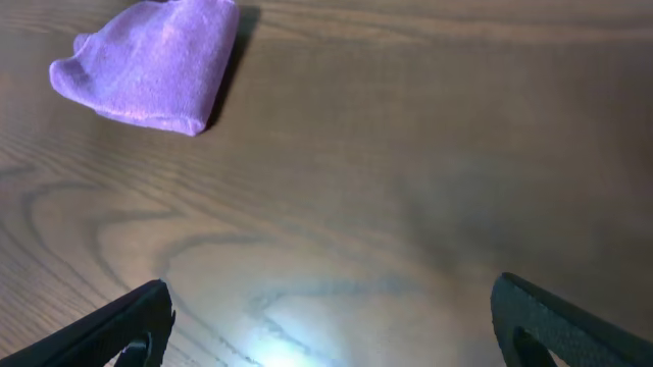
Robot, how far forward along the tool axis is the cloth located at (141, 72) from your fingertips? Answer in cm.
22.8

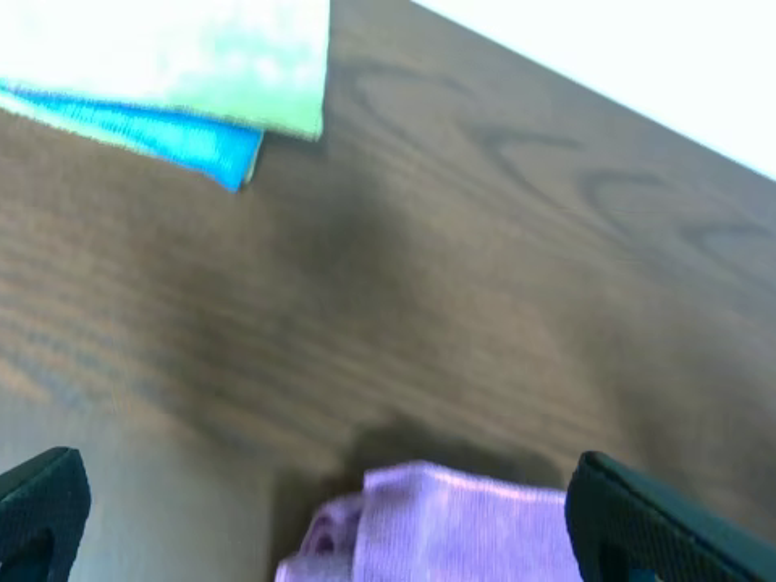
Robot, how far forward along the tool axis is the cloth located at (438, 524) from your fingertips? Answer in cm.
9.2

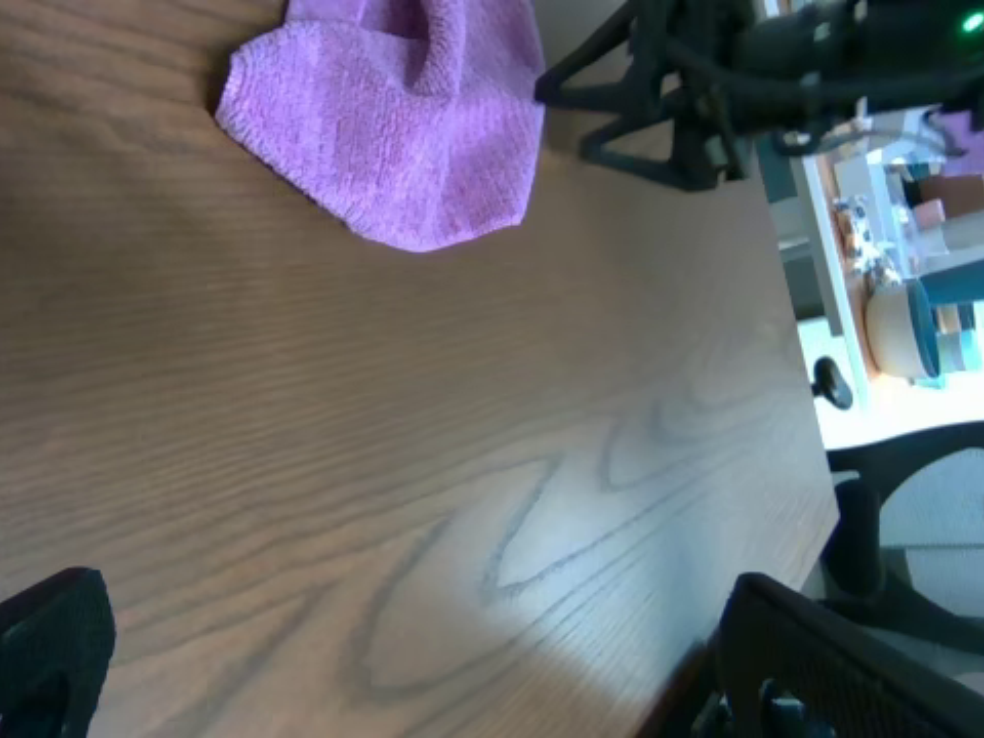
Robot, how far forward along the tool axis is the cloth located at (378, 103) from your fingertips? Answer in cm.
27.8

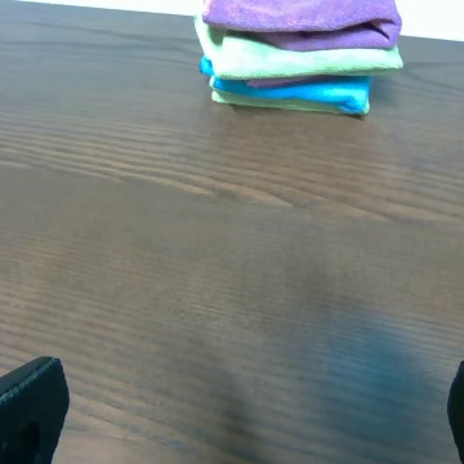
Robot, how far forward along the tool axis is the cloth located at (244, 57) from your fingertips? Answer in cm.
30.3

